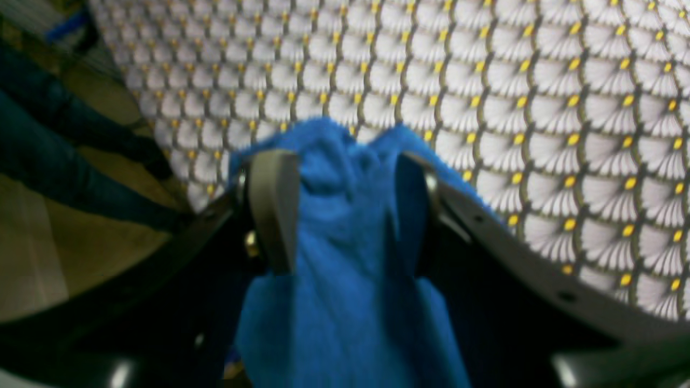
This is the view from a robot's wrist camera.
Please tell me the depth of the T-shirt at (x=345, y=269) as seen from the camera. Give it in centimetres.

roughly 16.5 centimetres

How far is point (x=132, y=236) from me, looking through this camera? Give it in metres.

roughly 1.218 metres

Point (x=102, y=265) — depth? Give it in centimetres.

roughly 121.9 centimetres

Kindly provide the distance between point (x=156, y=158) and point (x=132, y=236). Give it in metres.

roughly 0.343 metres

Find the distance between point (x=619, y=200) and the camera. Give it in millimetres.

roughly 163 millimetres

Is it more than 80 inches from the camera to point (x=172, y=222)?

no

